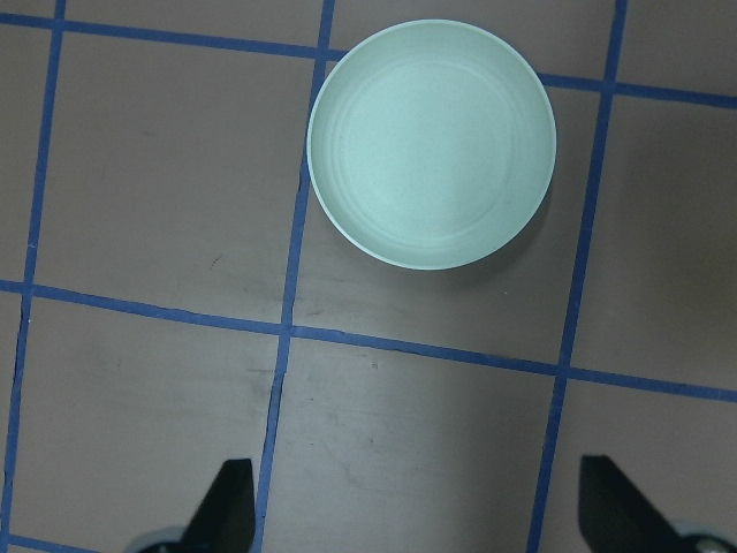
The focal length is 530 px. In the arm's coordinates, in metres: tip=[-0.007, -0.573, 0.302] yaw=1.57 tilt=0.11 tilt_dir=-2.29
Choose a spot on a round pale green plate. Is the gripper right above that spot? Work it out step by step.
Round pale green plate: pixel (431, 133)
Spot straight below the gripper: (414, 331)
Gap right in the picture ≈ 0.016 m
Gap up in the picture ≈ 0.169 m
Picture right, in the arm's axes = (cos(yaw), sin(yaw)) = (cos(1.57), sin(1.57)) = (0.001, 1.000)
Picture up, in the arm's axes = (-sin(yaw), cos(yaw)) = (-1.000, 0.001)
Move = gap right × picture right + gap up × picture up = 0.016 × (0.001, 1.000) + 0.169 × (-1.000, 0.001) = (-0.169, 0.016) m
New position = tip + move = (-0.007, -0.573) + (-0.169, 0.016) = (-0.176, -0.557) m
Distance to move = √((-0.169)² + 0.016²) = 0.170 m
Lined up (within 0.02 m)? 0.170 ≥ 0.02, so no
